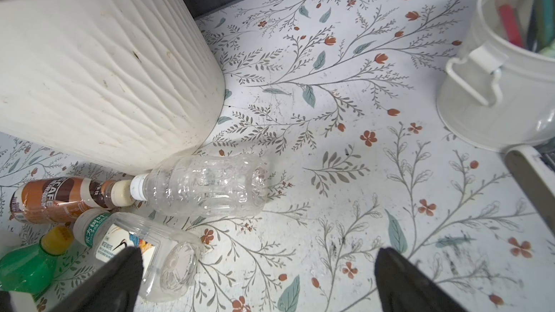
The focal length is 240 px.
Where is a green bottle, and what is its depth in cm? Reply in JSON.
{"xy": [25, 270], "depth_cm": 28.6}
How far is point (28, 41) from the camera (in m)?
0.158
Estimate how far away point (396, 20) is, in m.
0.320
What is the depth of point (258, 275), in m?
0.239
